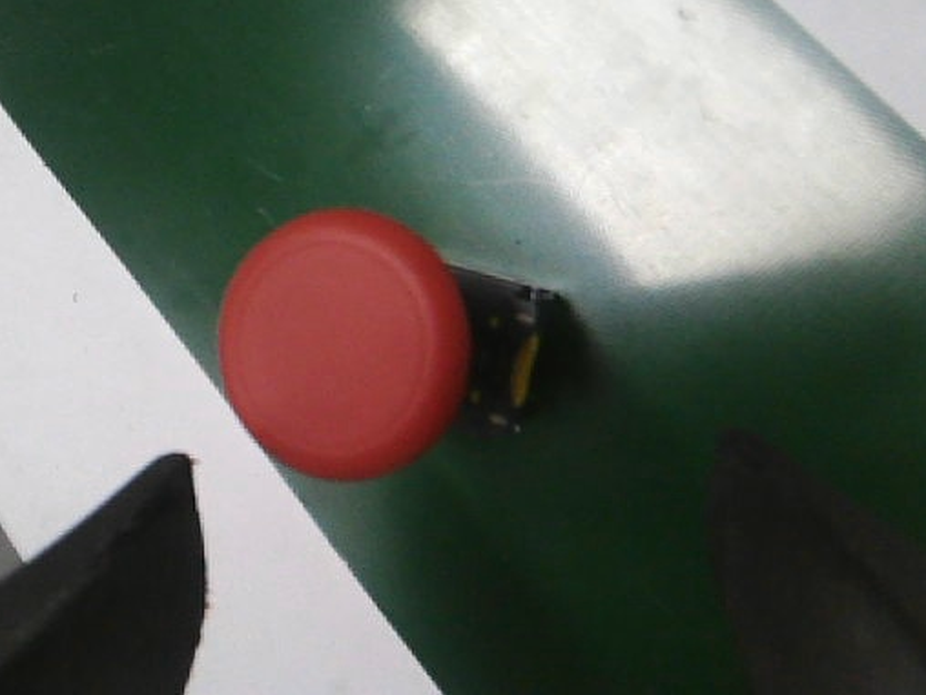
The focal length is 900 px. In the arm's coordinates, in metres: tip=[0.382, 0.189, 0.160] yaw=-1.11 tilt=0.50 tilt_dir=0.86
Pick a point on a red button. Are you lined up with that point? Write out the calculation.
Red button: pixel (345, 320)
Going straight down, the gripper lands at: (542, 450)
Error right in the picture ≈ -0.014 m
Error up in the picture ≈ 0.025 m
Picture right, in the arm's axes = (cos(yaw), sin(yaw)) = (cos(-1.11), sin(-1.11)) = (0.445, -0.896)
Picture up, in the arm's axes = (-sin(yaw), cos(yaw)) = (0.896, 0.445)
Move = error right × picture right + error up × picture up = -0.014 × (0.445, -0.896) + 0.025 × (0.896, 0.445) = (0.016, 0.024) m
Goal = tip + move = (0.382, 0.189) + (0.016, 0.024) = (0.398, 0.213) m
Distance to move = √(0.016² + 0.024²) = 0.029 m
Lined up (within 0.02 m)? 0.029 ≥ 0.02, so no
